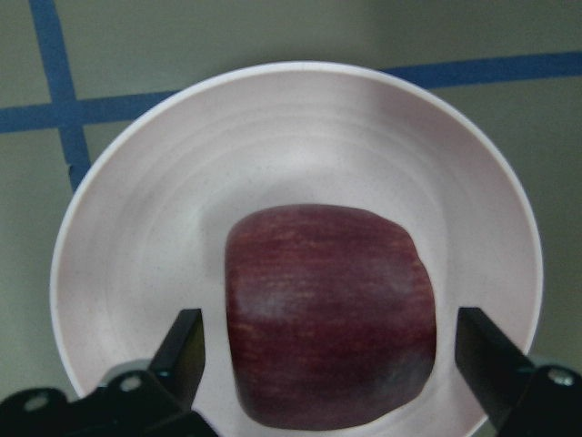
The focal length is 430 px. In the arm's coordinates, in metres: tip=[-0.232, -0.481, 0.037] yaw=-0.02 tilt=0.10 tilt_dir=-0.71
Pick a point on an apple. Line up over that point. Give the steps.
Apple: at (332, 323)
Going straight down, the gripper lands at: (328, 320)
Offset right in the picture ≈ -0.004 m
Offset up in the picture ≈ 0.021 m
Picture right, in the arm's axes = (cos(yaw), sin(yaw)) = (cos(-0.02), sin(-0.02)) = (1.000, -0.020)
Picture up, in the arm's axes = (-sin(yaw), cos(yaw)) = (0.020, 1.000)
Move = offset right · picture right + offset up · picture up = -0.004 · (1.000, -0.020) + 0.021 · (0.020, 1.000) = (-0.004, 0.021) m
Goal = tip + move = (-0.232, -0.481) + (-0.004, 0.021) = (-0.236, -0.460) m
Length of the move = √((-0.004)² + 0.021²) = 0.021 m
Lined up before the move (within 0.02 m)? 0.021 ≥ 0.02, so no
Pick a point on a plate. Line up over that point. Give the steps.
Plate: at (259, 137)
Going straight down, the gripper lands at: (328, 320)
Offset right in the picture ≈ -0.024 m
Offset up in the picture ≈ 0.066 m
Picture right, in the arm's axes = (cos(yaw), sin(yaw)) = (cos(-0.02), sin(-0.02)) = (1.000, -0.020)
Picture up, in the arm's axes = (-sin(yaw), cos(yaw)) = (0.020, 1.000)
Move = offset right · picture right + offset up · picture up = -0.024 · (1.000, -0.020) + 0.066 · (0.020, 1.000) = (-0.023, 0.066) m
Goal = tip + move = (-0.232, -0.481) + (-0.023, 0.066) = (-0.255, -0.415) m
Length of the move = √((-0.023)² + 0.066²) = 0.070 m
Lined up before the move (within 0.02 m)? 0.070 ≥ 0.02, so no
